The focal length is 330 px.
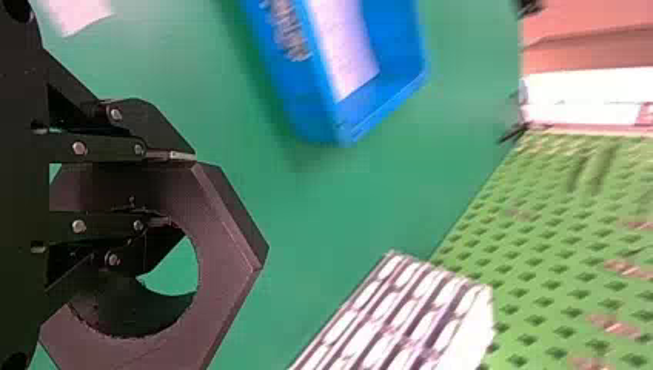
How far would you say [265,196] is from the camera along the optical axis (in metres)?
0.498

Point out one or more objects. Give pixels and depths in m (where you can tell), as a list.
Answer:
- bin (304, 96): 0.440 m
- nut (228, 255)

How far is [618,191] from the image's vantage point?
0.869m

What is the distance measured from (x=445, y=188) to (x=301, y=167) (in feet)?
1.653

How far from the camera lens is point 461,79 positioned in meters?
0.846

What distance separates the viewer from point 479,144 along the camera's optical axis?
0.988 meters

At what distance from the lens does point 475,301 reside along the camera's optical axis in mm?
577

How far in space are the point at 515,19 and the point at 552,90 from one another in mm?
1700

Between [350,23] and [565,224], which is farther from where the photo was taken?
[565,224]

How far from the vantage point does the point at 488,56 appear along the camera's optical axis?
93.5 centimetres

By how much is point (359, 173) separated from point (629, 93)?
235.3 centimetres

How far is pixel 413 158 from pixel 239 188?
43.6 cm

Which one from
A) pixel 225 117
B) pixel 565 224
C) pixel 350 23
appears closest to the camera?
pixel 225 117

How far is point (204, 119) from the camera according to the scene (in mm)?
412

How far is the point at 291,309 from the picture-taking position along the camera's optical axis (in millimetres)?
579

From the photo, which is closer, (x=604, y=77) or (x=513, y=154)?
(x=513, y=154)

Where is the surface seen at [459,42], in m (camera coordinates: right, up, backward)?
(0.322, 0.357, -0.809)

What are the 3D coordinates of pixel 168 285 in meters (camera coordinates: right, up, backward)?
(-0.203, -0.125, -0.422)
